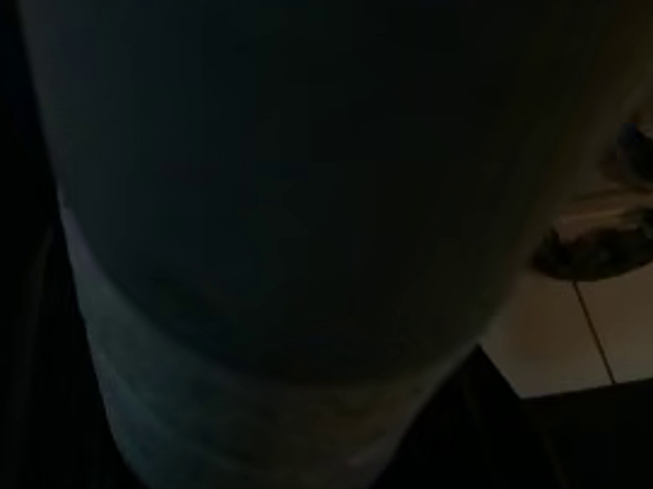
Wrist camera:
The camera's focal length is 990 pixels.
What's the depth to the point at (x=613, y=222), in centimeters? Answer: 78.2 centimeters, roughly.
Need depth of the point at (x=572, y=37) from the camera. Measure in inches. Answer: 1.8 inches or so.
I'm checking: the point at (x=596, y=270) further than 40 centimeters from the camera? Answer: Yep.
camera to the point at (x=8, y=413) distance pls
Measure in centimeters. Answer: Maybe 6.6 centimeters.
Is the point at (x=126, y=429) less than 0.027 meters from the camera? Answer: Nope.
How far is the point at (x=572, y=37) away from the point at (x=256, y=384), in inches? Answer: 1.0 inches
